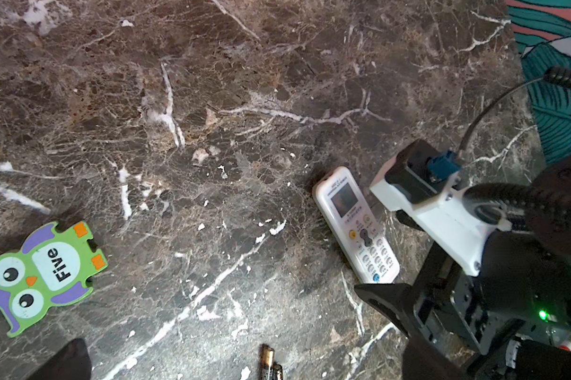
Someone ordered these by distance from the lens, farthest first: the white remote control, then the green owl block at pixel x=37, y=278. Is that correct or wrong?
Correct.
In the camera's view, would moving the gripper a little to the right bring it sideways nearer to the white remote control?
Yes.
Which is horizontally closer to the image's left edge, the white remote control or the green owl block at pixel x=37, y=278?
The green owl block.
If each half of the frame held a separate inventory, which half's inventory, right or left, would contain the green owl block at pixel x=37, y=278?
Left.
